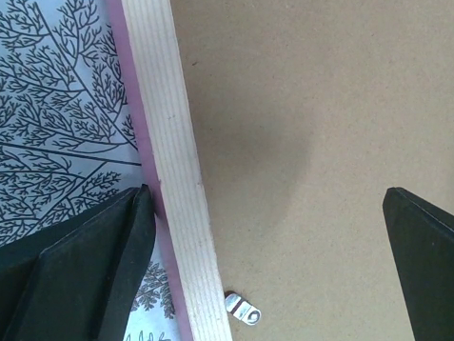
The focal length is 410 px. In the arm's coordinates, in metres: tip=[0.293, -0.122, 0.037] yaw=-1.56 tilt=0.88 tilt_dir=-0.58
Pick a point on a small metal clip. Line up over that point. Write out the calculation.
Small metal clip: at (242, 310)
Where the gripper would land: (232, 176)
Gap right in the image: about 0.003 m
Gap up in the image: about -0.063 m
Image right, in the arm's axes = (cos(yaw), sin(yaw)) = (cos(-1.56), sin(-1.56)) = (0.011, -1.000)
Image up, in the arm's axes = (-sin(yaw), cos(yaw)) = (1.000, 0.011)
Move = gap right * image right + gap up * image up = 0.003 * (0.011, -1.000) + (-0.063) * (1.000, 0.011) = (-0.063, -0.004) m
New position = tip + move = (0.293, -0.122) + (-0.063, -0.004) = (0.230, -0.126) m
Distance to move = sqrt((-0.063)^2 + (-0.004)^2) = 0.063 m
Lined up already (within 0.02 m)? 0.063 >= 0.02, so no
